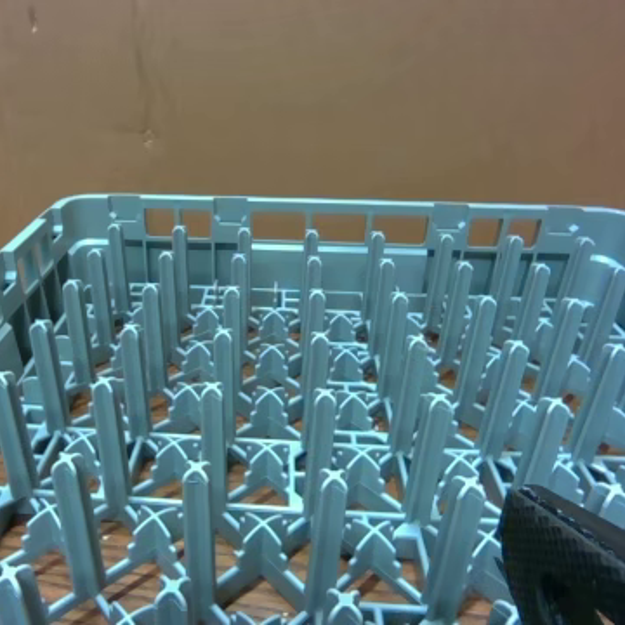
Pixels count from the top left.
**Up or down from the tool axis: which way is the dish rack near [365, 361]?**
The gripper should go down.

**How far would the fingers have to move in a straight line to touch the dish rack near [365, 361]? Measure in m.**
Estimated at 0.344 m.

